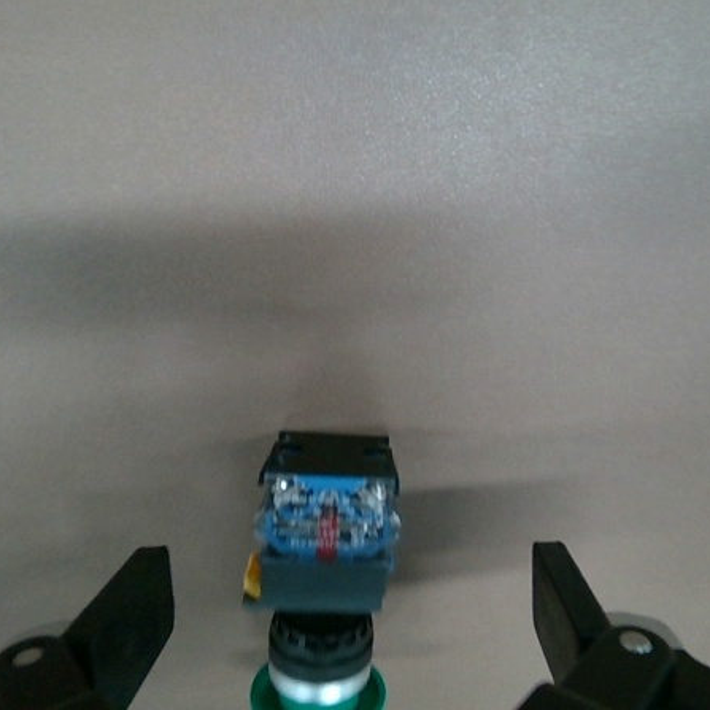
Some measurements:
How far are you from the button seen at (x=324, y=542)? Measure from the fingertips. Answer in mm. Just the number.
12
